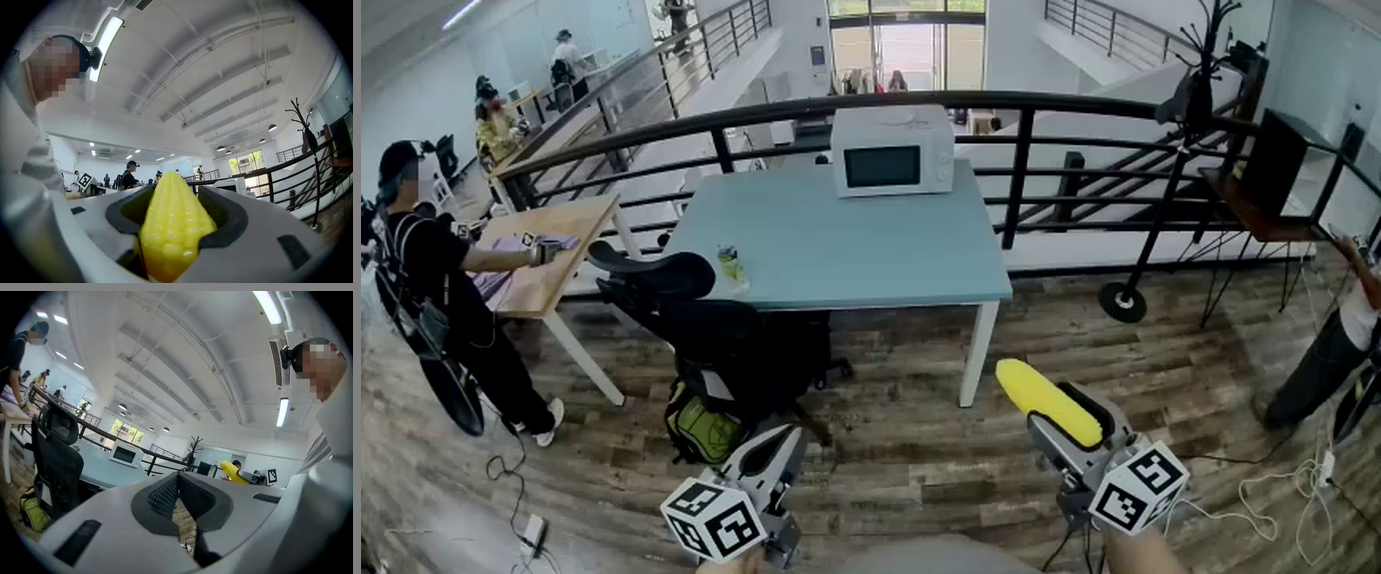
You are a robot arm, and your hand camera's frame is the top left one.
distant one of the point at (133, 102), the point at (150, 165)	The point at (150, 165)
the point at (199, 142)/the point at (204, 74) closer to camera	The point at (204, 74)
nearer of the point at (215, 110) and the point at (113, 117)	The point at (113, 117)
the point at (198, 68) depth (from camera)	1.77 metres
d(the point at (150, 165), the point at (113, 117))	5.86 metres
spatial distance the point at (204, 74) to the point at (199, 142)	4.56 metres
